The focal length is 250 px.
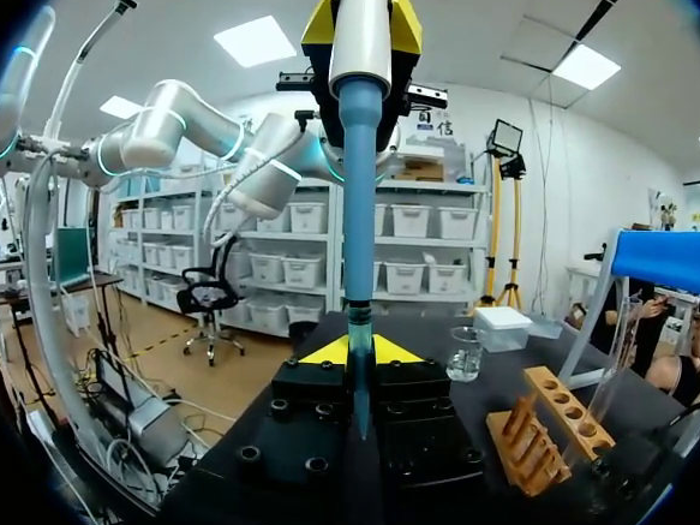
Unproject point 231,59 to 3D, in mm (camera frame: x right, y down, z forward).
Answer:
(-1221, -1961, 1692)

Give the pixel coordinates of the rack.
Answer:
[562, 400]

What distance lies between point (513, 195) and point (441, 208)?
0.994m

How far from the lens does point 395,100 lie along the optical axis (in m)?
0.155

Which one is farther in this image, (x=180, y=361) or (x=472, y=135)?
(x=472, y=135)

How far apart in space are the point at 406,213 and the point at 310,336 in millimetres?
1413

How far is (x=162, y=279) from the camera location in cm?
243.1

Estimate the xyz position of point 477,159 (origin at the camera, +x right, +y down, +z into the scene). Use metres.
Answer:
(1.214, -0.976, 2.060)

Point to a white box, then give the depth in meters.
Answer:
(502, 324), 0.444 meters

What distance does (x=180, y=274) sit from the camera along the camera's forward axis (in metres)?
2.217

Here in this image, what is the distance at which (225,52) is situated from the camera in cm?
155.1

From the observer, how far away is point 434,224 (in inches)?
74.54

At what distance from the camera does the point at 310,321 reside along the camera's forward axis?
2005 millimetres

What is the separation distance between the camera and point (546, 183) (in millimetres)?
1957

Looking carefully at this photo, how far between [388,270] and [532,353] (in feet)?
4.598

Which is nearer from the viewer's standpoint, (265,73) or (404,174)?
(404,174)

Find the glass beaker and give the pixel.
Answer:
(462,355)

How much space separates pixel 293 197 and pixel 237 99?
1659mm

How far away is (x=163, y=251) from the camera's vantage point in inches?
89.59

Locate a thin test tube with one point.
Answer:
(359, 403)

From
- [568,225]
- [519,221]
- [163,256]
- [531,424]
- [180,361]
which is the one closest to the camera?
[531,424]
